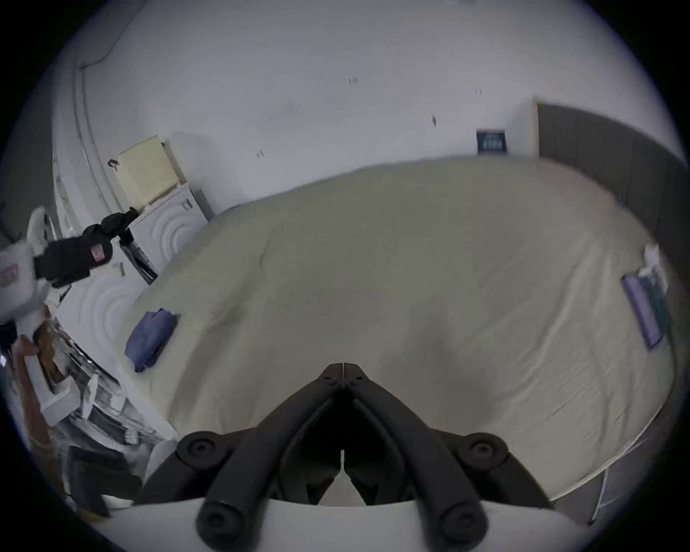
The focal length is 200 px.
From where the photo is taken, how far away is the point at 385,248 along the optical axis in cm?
38.2

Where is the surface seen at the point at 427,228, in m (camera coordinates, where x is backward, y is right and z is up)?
(-0.393, 0.170, 0.100)

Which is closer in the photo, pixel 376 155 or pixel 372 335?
pixel 372 335

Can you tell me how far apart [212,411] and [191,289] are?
42.7 centimetres

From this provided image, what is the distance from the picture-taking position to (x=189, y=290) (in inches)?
20.05

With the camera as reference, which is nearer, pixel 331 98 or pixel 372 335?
pixel 372 335

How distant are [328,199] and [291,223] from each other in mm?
174

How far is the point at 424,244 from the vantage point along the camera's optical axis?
35.8cm

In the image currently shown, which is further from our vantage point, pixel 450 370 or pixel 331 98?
pixel 331 98

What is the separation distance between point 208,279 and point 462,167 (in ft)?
3.121

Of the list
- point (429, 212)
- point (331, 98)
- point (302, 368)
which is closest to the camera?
point (302, 368)

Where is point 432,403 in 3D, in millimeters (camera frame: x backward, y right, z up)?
(-177, 93, -134)

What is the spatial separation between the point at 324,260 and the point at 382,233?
0.135 m

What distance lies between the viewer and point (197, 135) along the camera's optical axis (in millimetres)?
917

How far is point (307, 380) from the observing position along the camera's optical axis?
0.235 meters

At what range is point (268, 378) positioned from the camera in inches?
9.73

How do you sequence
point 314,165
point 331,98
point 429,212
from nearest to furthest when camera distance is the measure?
point 429,212
point 331,98
point 314,165

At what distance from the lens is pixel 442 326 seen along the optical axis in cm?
23.8

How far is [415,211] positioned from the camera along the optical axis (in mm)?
457

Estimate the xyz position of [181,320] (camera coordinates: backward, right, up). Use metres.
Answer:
(-0.406, -0.419, -0.113)

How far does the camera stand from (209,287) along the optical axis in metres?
0.477

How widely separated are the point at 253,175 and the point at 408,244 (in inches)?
45.72

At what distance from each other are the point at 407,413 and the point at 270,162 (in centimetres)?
129.5
